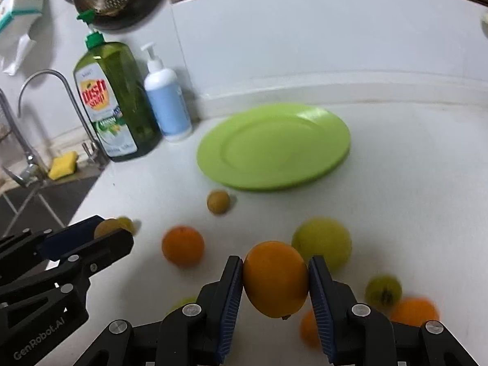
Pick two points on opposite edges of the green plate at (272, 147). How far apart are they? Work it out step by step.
Real size ~ 21.7 cm
Edges: (197, 157), (350, 135)
Size in pixels = sqrt((350 - 197)**2 + (157 - 135)**2) = 155 px
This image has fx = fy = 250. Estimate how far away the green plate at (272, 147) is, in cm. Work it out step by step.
Distance = focal length * real size / size in pixels = 250 * 21.7 / 155 = 35.0 cm
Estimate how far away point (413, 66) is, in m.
0.407
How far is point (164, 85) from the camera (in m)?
0.360
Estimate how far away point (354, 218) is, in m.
0.252
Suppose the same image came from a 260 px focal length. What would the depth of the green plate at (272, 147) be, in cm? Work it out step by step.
Distance = focal length * real size / size in pixels = 260 * 21.7 / 155 = 36.4 cm
